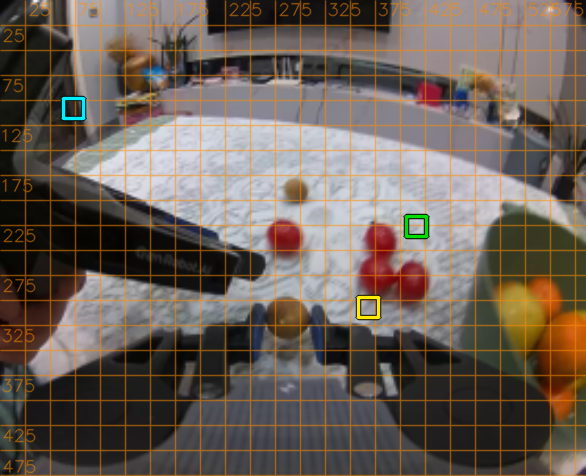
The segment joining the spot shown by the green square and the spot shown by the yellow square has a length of 12.7 cm.
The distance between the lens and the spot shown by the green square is 27.6 cm.
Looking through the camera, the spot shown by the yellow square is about 20.2 cm away.
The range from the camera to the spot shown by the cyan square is 175.5 cm.
